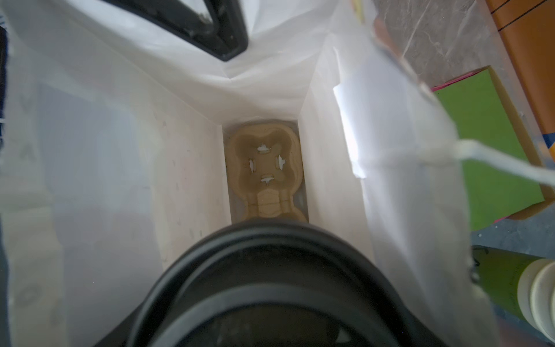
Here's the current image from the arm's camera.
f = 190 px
The camera sees the point at (122, 330) at a depth of 0.063 m.
The estimated depth of the point at (421, 15) from the camera is 0.360 m.
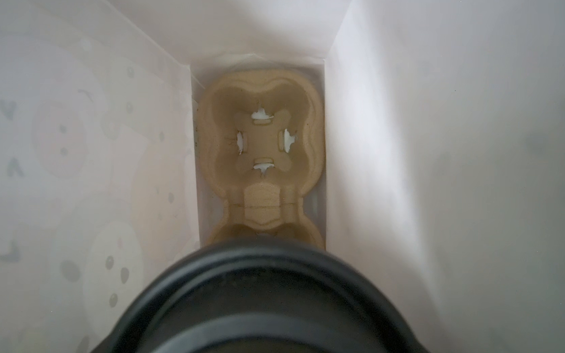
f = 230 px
The camera sees the point at (132, 323) at a depth of 0.064 m.
The estimated depth of the point at (328, 255) from the camera is 0.073 m.
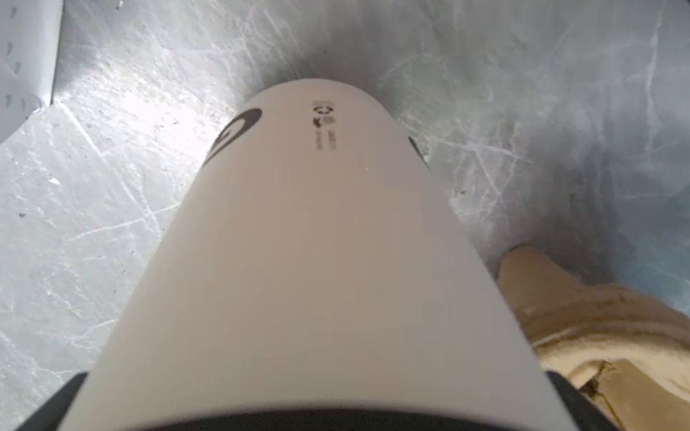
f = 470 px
The camera sees the point at (151, 187) at a depth of 0.171 m.
The estimated depth of the point at (607, 128) from the camera is 0.165 m.
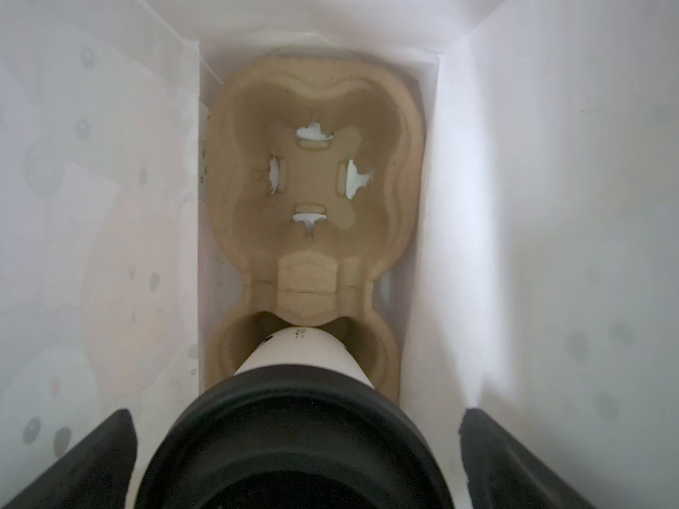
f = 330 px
The camera sees the pulp carrier located at (316, 181) at a depth of 0.169 m.
The estimated depth of the point at (42, 506) from the camera is 0.058 m.
